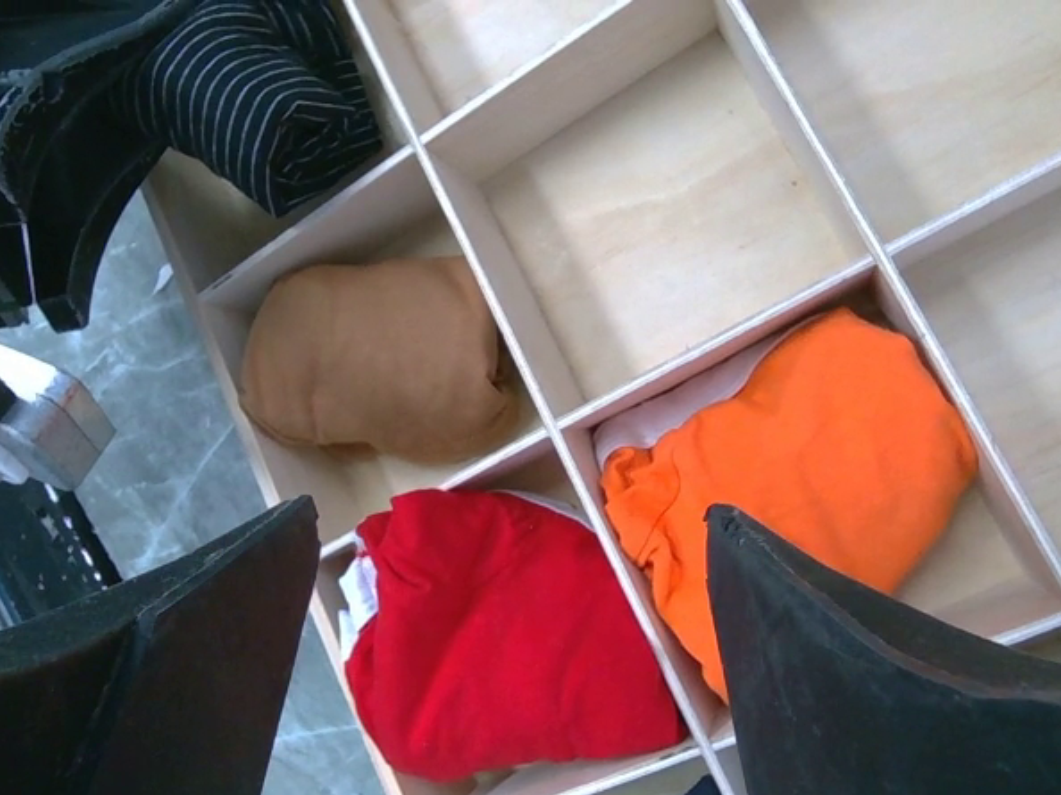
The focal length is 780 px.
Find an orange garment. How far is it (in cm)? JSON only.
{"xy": [835, 447], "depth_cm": 22.3}
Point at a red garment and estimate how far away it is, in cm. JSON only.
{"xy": [502, 669], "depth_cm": 24.7}
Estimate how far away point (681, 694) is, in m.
0.23
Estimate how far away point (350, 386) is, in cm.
28.2
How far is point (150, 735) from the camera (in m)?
0.09
